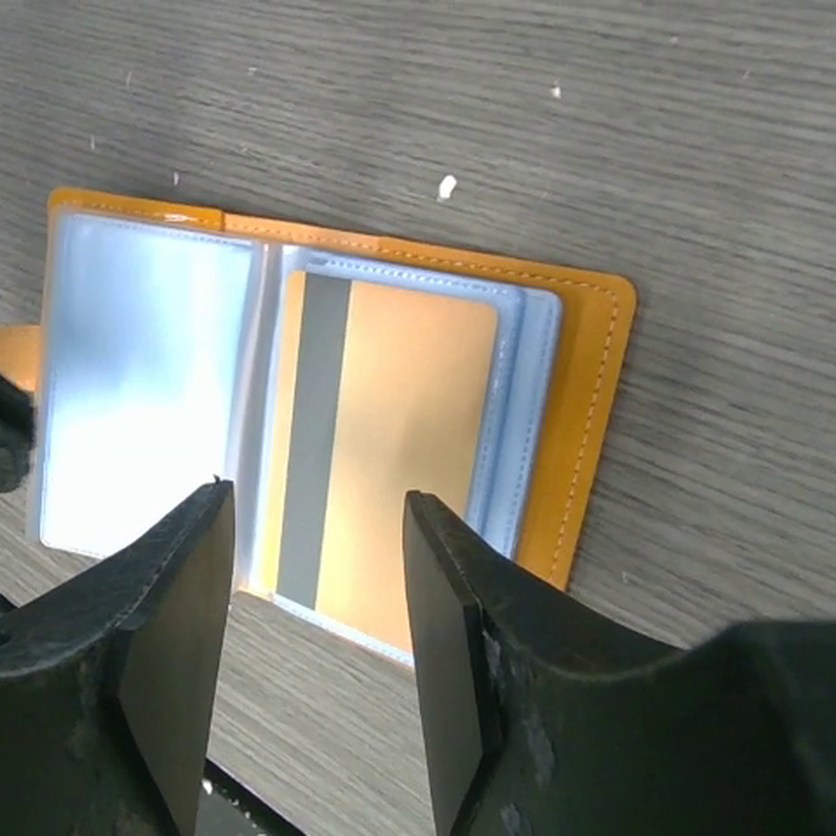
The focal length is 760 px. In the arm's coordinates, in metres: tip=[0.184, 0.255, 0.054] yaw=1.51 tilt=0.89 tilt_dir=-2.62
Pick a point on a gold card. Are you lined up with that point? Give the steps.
Gold card: at (385, 347)
Where the gripper would land if lowered vertically: (389, 473)
Error right in the picture ≈ -0.002 m
Error up in the picture ≈ 0.029 m
Picture right, in the arm's axes = (cos(yaw), sin(yaw)) = (cos(1.51), sin(1.51)) = (0.061, 0.998)
Picture up, in the arm's axes = (-sin(yaw), cos(yaw)) = (-0.998, 0.061)
Move = error right × picture right + error up × picture up = -0.002 × (0.061, 0.998) + 0.029 × (-0.998, 0.061) = (-0.029, 0.000) m
Goal = tip + move = (0.184, 0.255) + (-0.029, 0.000) = (0.155, 0.255) m
Length of the move = √((-0.029)² + 0.000²) = 0.029 m
Lined up (within 0.02 m)? 0.029 ≥ 0.02, so no
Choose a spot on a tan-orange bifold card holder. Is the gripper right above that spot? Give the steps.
Tan-orange bifold card holder: at (335, 366)
Where the gripper would land if lowered vertically: (389, 473)
Error right in the picture ≈ -0.014 m
Error up in the picture ≈ 0.024 m
Picture right, in the arm's axes = (cos(yaw), sin(yaw)) = (cos(1.51), sin(1.51)) = (0.061, 0.998)
Picture up, in the arm's axes = (-sin(yaw), cos(yaw)) = (-0.998, 0.061)
Move = error right × picture right + error up × picture up = -0.014 × (0.061, 0.998) + 0.024 × (-0.998, 0.061) = (-0.025, -0.013) m
Goal = tip + move = (0.184, 0.255) + (-0.025, -0.013) = (0.159, 0.242) m
Length of the move = √((-0.025)² + (-0.013)²) = 0.028 m
Lined up (within 0.02 m)? 0.028 ≥ 0.02, so no
